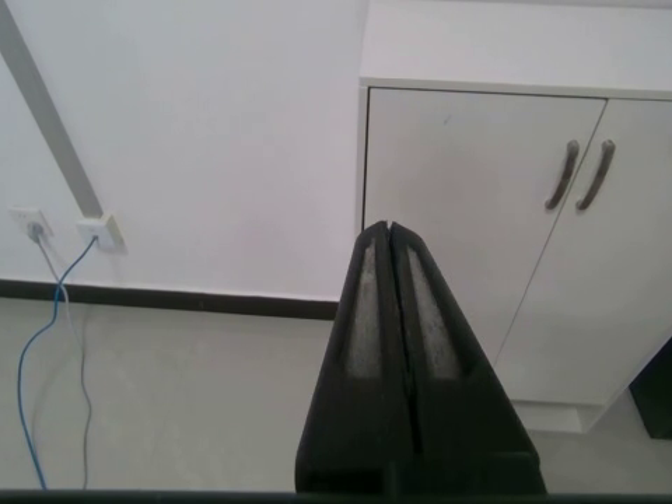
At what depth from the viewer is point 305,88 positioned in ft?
2.759

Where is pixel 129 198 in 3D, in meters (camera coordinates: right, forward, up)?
(-0.468, 1.065, 0.122)

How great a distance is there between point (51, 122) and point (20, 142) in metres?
0.112

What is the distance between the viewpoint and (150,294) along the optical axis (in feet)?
4.244

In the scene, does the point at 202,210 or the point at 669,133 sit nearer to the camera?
the point at 669,133

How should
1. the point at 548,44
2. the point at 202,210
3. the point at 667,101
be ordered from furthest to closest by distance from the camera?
the point at 202,210, the point at 548,44, the point at 667,101

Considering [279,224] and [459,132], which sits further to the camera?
[279,224]

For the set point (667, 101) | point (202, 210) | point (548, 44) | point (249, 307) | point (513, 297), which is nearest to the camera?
point (667, 101)

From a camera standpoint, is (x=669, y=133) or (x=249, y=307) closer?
(x=669, y=133)

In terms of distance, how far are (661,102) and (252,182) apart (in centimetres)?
74.0

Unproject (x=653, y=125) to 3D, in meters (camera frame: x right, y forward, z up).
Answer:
(0.363, 0.514, 0.145)

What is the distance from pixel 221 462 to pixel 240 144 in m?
0.709

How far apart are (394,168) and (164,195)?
655mm

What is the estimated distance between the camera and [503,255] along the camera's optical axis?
2.237 ft

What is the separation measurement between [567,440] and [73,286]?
1.356 metres

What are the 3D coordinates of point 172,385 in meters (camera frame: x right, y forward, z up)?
(-0.412, 1.179, -0.339)

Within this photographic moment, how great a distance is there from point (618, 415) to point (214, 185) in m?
1.125

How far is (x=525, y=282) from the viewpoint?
0.720 meters

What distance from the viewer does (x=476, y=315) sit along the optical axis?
0.791 meters

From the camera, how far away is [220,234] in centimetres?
112.1

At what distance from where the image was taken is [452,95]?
19.96 inches

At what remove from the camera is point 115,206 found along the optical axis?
1.086 meters

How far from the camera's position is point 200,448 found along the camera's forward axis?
1074mm
